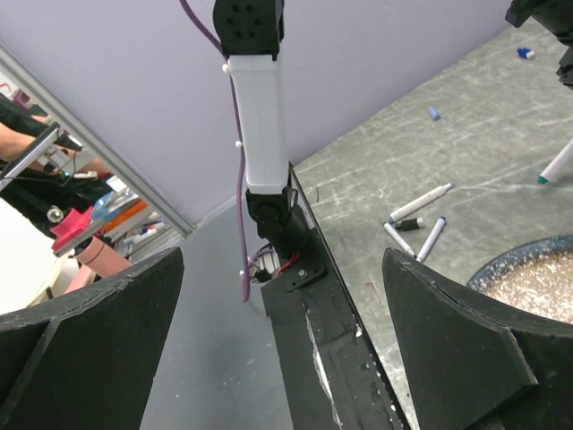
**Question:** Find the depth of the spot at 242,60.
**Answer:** approximately 15.0 in

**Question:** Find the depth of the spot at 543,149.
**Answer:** approximately 19.1 in

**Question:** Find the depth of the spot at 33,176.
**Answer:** approximately 34.2 in

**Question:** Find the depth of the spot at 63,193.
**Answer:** approximately 50.7 in

